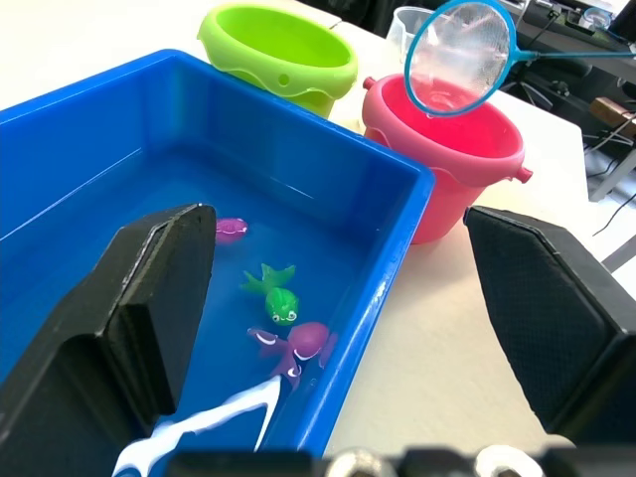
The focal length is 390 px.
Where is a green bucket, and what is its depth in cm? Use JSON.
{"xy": [259, 60], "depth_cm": 25.1}
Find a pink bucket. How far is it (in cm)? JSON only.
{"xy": [460, 159], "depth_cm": 24.6}
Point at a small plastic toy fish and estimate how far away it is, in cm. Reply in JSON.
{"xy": [231, 229], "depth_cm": 24.6}
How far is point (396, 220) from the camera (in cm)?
21.0
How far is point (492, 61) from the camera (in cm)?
25.4
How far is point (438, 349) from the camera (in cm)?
24.0
